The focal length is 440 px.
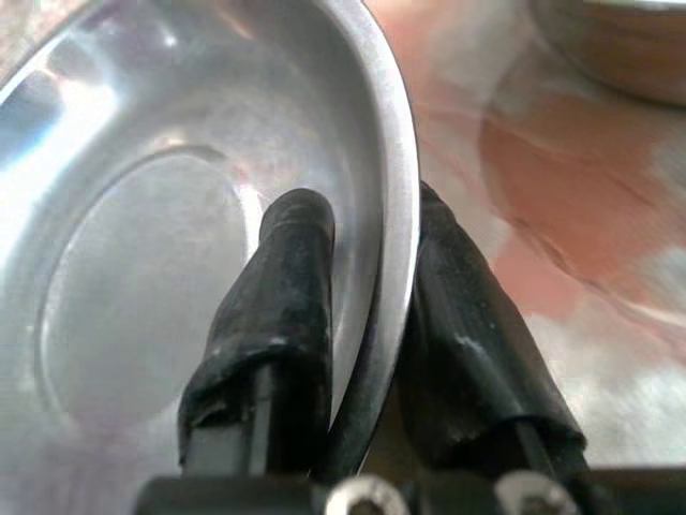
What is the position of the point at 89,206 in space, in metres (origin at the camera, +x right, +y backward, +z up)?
(-0.097, -0.163, 0.017)

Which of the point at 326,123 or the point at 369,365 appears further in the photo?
the point at 326,123

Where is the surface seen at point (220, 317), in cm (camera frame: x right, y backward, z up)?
(-1.8, -6.3, -1.0)

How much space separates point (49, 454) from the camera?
122mm

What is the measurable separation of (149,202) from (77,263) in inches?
1.46

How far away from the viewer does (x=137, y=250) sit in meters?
0.140

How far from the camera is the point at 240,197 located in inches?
4.98

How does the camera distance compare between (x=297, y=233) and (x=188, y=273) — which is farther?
(x=188, y=273)

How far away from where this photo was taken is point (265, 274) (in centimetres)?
6.3

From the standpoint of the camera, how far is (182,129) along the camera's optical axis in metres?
0.151

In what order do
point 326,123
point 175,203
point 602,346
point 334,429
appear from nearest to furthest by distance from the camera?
1. point 334,429
2. point 602,346
3. point 326,123
4. point 175,203

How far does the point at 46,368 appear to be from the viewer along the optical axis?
0.139 m

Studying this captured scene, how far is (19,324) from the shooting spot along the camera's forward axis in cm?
14.9

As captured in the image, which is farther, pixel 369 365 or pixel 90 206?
pixel 90 206

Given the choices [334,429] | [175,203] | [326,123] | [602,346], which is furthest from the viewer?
[175,203]

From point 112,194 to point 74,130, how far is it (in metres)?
0.030

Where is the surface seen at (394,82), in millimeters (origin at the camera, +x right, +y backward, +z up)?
(9, -75, 29)

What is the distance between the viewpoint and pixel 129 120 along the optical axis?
16.1 cm

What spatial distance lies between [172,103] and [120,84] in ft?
0.076

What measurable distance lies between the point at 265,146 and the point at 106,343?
3.08 inches

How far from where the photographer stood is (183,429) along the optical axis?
6.3 centimetres

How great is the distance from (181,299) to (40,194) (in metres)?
0.088
